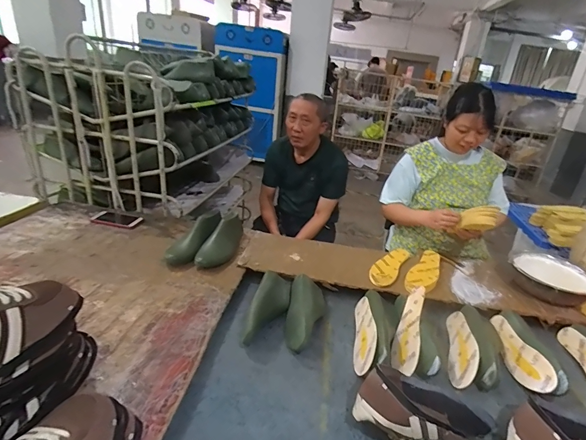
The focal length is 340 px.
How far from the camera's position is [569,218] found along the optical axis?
1488 millimetres

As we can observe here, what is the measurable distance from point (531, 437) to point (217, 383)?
2.076 ft

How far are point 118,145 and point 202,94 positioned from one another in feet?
1.38

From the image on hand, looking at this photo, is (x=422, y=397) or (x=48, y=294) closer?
(x=48, y=294)

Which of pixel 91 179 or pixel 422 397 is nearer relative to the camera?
pixel 422 397

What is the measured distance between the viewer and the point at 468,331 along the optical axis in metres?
0.88

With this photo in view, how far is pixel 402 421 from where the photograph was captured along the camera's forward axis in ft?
2.00

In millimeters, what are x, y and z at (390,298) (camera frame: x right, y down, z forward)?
(307, 244, 1033)

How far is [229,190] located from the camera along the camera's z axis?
2.41m

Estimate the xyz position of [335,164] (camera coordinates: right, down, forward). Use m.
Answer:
(0.205, -0.259, 1.574)

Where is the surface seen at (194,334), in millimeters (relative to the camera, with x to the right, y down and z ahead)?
(-230, 273, 845)

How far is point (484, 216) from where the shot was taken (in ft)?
3.35

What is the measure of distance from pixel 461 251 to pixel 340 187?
0.61 metres

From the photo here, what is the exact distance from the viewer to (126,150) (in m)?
1.34

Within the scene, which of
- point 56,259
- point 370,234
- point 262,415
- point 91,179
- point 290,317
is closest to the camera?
point 262,415

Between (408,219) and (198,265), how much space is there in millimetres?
785

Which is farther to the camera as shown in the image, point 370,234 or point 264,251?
point 370,234

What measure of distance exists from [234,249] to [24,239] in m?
0.66

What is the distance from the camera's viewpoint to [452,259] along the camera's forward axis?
1.23m

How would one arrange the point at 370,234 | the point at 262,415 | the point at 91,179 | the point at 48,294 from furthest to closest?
the point at 370,234 > the point at 91,179 > the point at 262,415 > the point at 48,294

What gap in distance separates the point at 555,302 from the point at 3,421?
1.34m

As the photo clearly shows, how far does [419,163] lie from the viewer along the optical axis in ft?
4.24

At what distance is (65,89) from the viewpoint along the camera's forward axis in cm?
131.2
